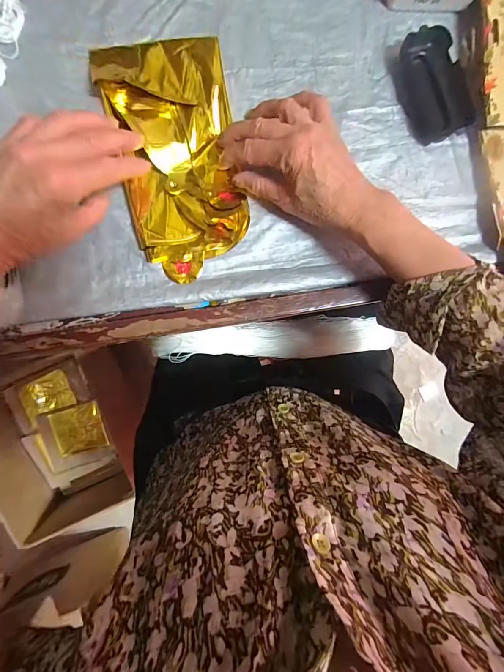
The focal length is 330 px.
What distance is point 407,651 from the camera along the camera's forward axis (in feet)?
0.503

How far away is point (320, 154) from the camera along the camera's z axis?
29.0 cm

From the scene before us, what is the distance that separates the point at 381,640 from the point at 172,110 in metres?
0.437

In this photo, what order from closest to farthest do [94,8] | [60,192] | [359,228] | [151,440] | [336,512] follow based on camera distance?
[336,512], [60,192], [359,228], [94,8], [151,440]

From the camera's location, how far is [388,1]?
1.190 feet

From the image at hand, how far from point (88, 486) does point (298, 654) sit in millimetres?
935

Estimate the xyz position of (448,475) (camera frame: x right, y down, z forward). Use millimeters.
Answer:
(146, 103, 246)

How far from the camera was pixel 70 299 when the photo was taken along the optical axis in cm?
32.9

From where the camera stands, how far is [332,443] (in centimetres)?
28.3

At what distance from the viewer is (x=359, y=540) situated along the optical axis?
0.198 m

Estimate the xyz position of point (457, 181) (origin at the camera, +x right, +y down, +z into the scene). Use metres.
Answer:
(0.236, -0.177, 0.380)

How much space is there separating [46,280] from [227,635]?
321 mm

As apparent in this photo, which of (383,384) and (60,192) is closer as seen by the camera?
(60,192)

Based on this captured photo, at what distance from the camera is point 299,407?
334 mm

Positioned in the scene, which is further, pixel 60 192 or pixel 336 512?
pixel 60 192

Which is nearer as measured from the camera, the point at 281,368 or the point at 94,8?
the point at 94,8

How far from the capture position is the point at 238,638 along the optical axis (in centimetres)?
16.4

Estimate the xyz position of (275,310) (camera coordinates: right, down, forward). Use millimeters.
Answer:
(24, -26, 339)

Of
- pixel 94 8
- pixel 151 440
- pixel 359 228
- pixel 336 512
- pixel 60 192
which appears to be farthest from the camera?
pixel 151 440

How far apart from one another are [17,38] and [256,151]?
26.2 centimetres

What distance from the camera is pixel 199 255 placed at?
0.341 m

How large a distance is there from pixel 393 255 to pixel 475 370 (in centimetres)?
12.3

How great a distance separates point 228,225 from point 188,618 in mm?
314
